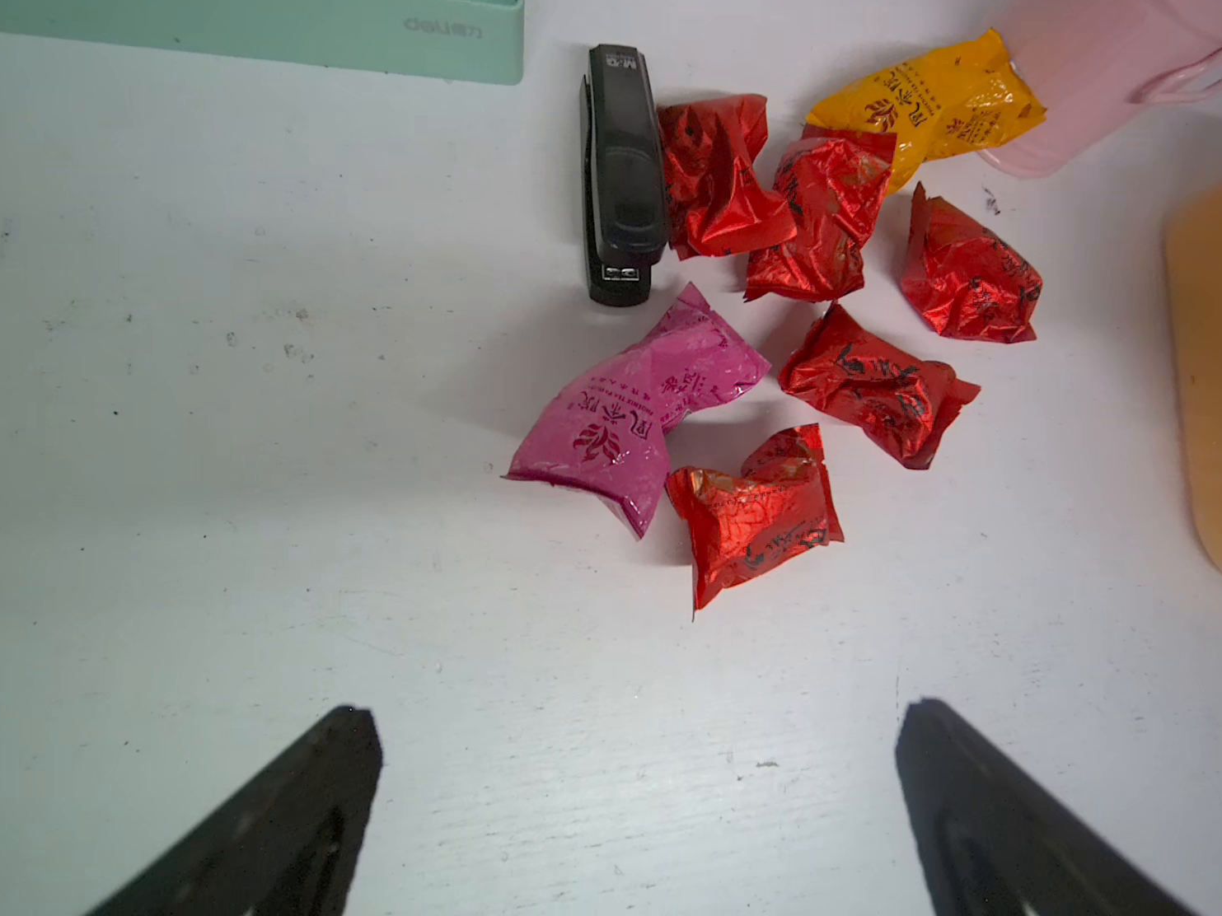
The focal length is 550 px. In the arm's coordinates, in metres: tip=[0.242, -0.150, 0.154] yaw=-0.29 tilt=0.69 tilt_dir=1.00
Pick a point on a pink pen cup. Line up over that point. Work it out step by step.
Pink pen cup: at (1128, 39)
Where the gripper would land: (569, 609)
Error right in the image ≈ 0.234 m
Error up in the image ≈ 0.229 m
Image right, in the arm's axes = (cos(yaw), sin(yaw)) = (cos(-0.29), sin(-0.29)) = (0.958, -0.286)
Image up, in the arm's axes = (-sin(yaw), cos(yaw)) = (0.286, 0.958)
Move = error right × image right + error up × image up = 0.234 × (0.958, -0.286) + 0.229 × (0.286, 0.958) = (0.290, 0.152) m
New position = tip + move = (0.242, -0.150) + (0.290, 0.152) = (0.532, 0.002) m
Distance to move = √(0.290² + 0.152²) = 0.327 m
Lined up already (within 0.02 m)? 0.327 ≥ 0.02, so no
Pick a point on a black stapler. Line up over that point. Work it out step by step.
Black stapler: at (621, 175)
Where the gripper would land: (569, 609)
Error right in the image ≈ 0.014 m
Error up in the image ≈ 0.163 m
Image right, in the arm's axes = (cos(yaw), sin(yaw)) = (cos(-0.29), sin(-0.29)) = (0.958, -0.286)
Image up, in the arm's axes = (-sin(yaw), cos(yaw)) = (0.286, 0.958)
Move = error right × image right + error up × image up = 0.014 × (0.958, -0.286) + 0.163 × (0.286, 0.958) = (0.060, 0.152) m
New position = tip + move = (0.242, -0.150) + (0.060, 0.152) = (0.302, 0.002) m
Distance to move = √(0.060² + 0.152²) = 0.163 m
Lined up already (within 0.02 m)? 0.163 ≥ 0.02, so no
